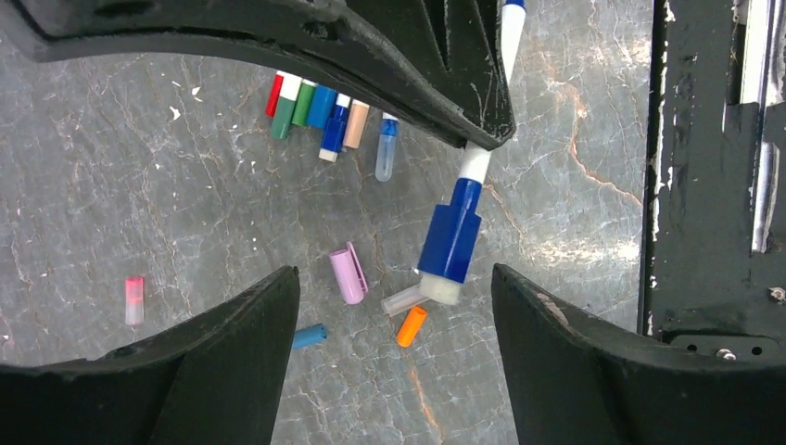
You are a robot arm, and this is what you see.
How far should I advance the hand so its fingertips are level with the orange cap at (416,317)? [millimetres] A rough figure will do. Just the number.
57
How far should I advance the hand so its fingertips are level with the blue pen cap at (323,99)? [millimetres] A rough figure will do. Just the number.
169
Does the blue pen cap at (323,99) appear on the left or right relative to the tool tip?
left
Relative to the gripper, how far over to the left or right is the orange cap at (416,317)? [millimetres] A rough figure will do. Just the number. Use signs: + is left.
-15
